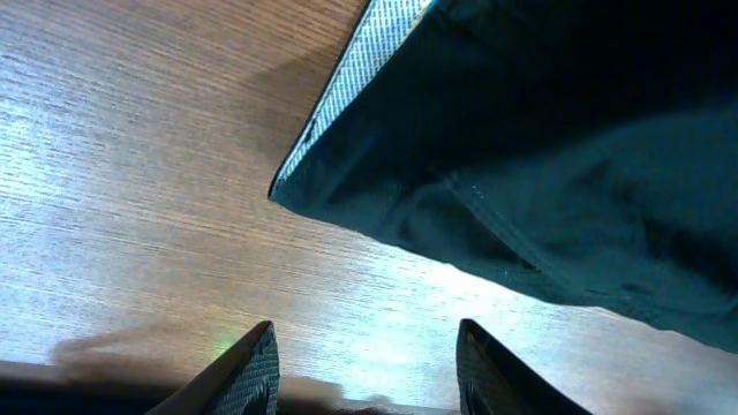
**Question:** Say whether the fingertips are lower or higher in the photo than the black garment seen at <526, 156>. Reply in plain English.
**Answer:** The fingertips are lower in the photo.

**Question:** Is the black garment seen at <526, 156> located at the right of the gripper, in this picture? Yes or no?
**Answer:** Yes

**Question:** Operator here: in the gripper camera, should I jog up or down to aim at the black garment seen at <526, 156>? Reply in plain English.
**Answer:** Head up to aim at the black garment seen at <526, 156>.

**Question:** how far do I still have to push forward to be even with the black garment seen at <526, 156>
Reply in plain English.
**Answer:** Approximately 2.2 in.

